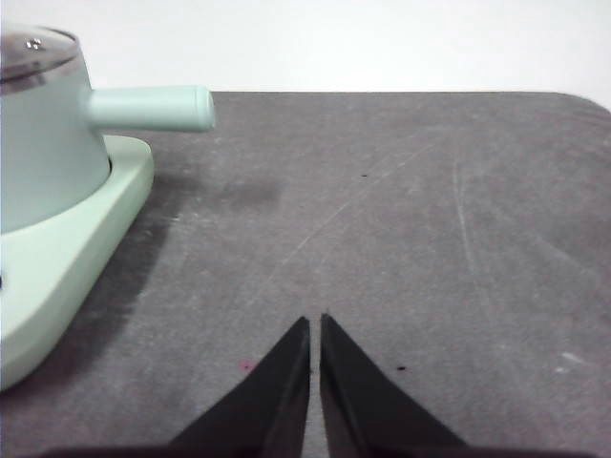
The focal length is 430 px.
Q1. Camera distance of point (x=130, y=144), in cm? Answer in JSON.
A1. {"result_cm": 36.7}

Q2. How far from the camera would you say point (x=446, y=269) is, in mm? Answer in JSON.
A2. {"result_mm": 325}

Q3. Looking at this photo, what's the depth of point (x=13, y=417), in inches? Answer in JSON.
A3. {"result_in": 8.8}

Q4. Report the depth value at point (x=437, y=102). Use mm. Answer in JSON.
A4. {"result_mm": 650}

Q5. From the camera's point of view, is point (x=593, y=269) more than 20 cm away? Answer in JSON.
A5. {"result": true}

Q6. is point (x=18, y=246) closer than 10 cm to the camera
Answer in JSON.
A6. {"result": false}

